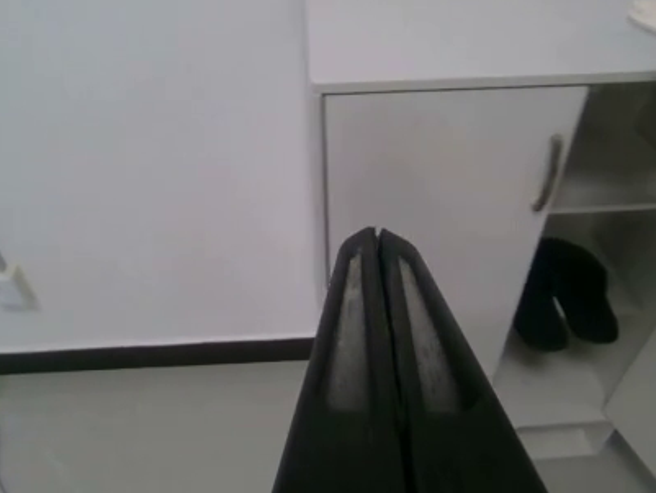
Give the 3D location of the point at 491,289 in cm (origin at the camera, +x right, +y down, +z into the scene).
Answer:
(17.0, 4.4, 55.5)

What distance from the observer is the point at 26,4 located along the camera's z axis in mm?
572

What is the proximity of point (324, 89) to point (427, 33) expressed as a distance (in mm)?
116

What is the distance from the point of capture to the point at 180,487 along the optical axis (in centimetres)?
83.0

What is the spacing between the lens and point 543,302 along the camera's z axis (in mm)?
689

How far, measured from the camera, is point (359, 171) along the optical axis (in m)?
0.439

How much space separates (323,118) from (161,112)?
0.331 metres

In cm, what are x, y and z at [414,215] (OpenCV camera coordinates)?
(7.7, -2.7, 47.7)

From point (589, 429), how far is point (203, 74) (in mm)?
774

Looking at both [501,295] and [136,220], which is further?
[136,220]

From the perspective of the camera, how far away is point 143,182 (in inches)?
28.51

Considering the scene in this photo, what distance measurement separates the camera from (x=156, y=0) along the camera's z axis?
57.9 centimetres

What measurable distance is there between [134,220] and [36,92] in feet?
0.667

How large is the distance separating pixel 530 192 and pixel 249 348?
2.059 feet

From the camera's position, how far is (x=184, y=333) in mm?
935

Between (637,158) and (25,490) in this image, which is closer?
(637,158)

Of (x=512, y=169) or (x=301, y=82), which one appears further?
(x=301, y=82)

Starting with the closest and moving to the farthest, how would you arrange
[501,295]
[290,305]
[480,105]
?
1. [480,105]
2. [501,295]
3. [290,305]

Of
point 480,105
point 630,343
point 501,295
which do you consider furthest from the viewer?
point 630,343

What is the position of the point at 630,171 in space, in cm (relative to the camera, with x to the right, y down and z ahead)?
(34.8, -8.6, 61.7)

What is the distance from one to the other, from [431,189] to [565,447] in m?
0.619

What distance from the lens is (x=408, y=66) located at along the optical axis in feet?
1.323

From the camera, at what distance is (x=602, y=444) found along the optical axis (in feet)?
2.655
